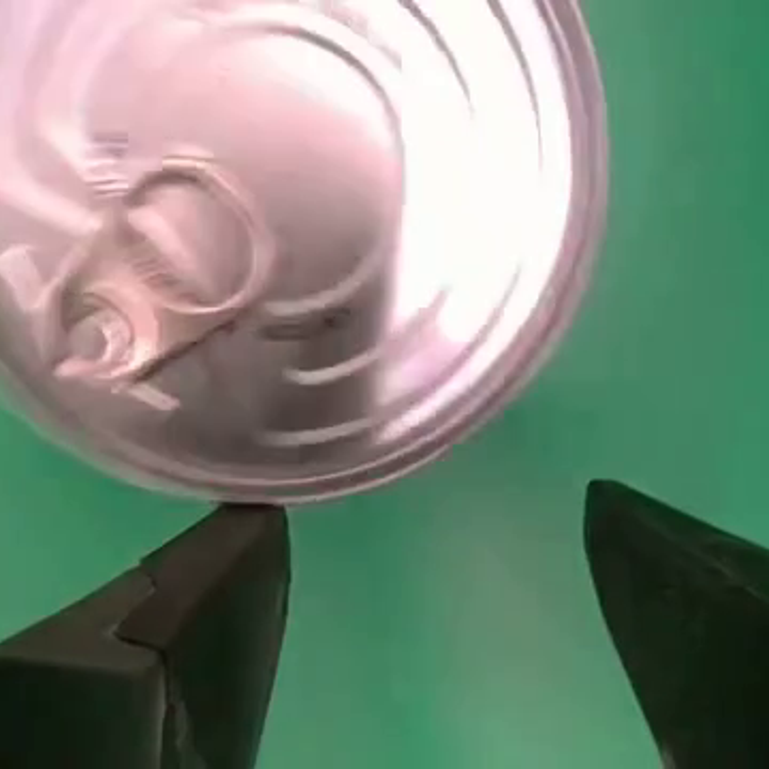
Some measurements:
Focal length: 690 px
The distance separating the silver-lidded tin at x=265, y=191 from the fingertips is 5 cm.
